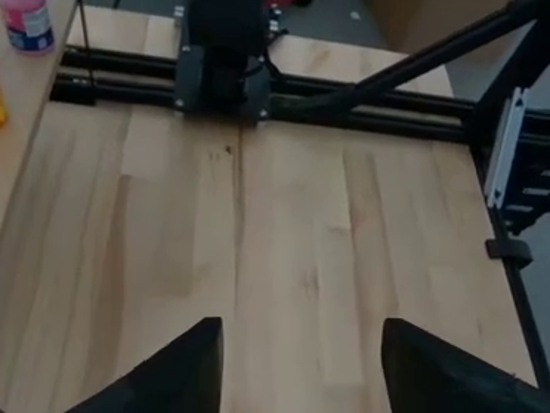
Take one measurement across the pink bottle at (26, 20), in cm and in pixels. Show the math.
Actual size ≈ 3.6 cm
Opposite edges: (6, 24), (49, 16)
Size in the image = √((49 − 6)² + (24 − 16)²) = 44 px
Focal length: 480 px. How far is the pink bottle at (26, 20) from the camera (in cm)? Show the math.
Distance = focal length × actual size / size in the image = 480 × 3.6 / 44 = 39.3 cm
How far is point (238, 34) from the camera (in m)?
0.528
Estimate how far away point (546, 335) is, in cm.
57.0
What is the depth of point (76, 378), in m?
0.441
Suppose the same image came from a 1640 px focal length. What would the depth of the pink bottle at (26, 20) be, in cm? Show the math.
Distance = focal length × actual size / size in the image = 1640 × 3.6 / 44 = 134.2 cm
